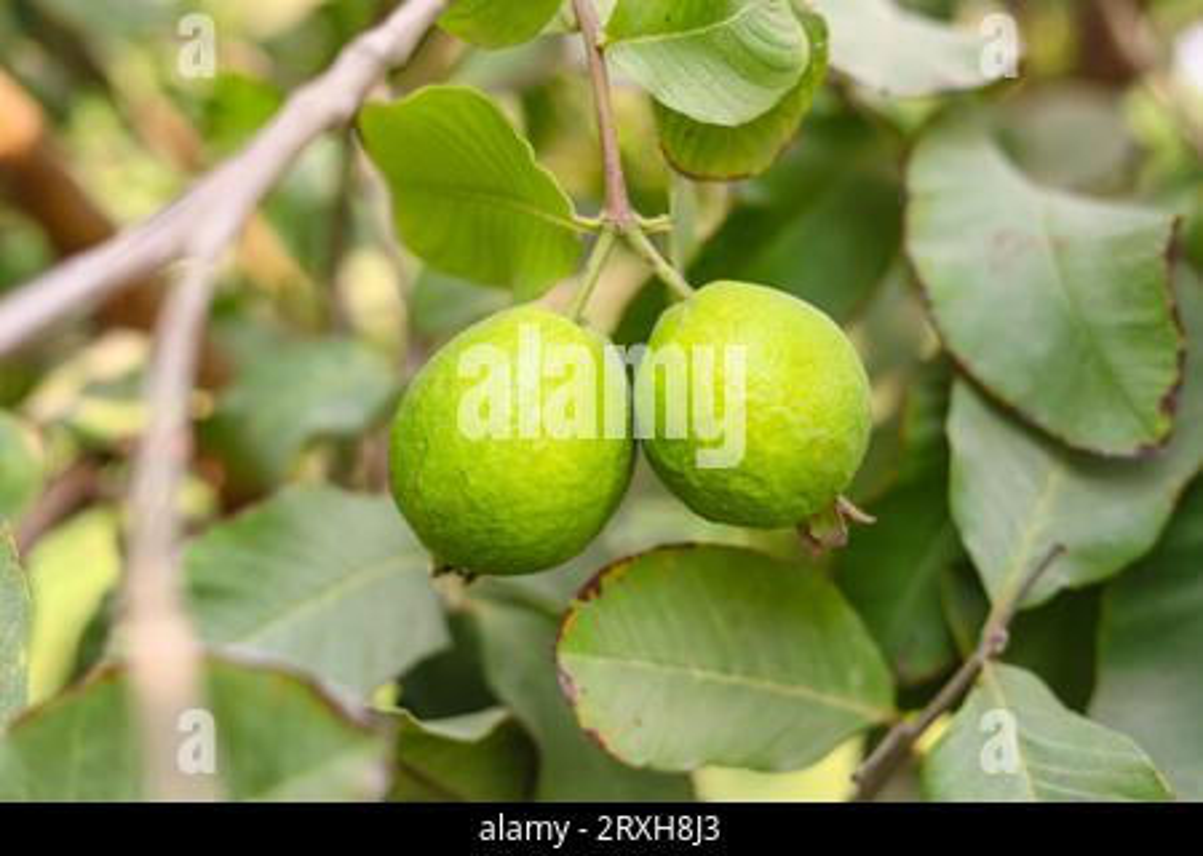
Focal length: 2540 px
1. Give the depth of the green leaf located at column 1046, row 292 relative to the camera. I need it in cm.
Around 69.5 cm
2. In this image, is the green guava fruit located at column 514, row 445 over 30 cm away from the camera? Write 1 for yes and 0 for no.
1
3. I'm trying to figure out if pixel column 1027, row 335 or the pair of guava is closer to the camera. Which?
The pair of guava
